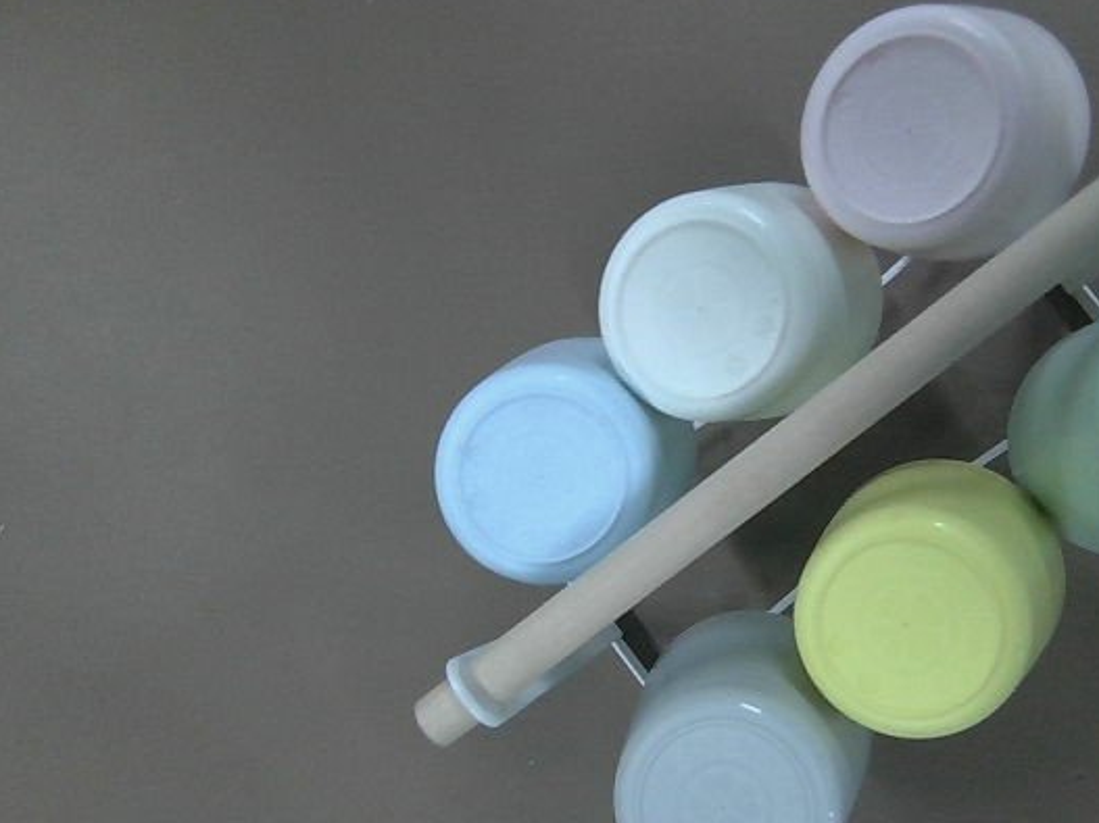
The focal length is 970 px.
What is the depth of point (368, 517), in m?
0.420
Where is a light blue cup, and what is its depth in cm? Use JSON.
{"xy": [557, 463], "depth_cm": 24.6}
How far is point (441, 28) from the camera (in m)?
0.420
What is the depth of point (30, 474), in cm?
44.4
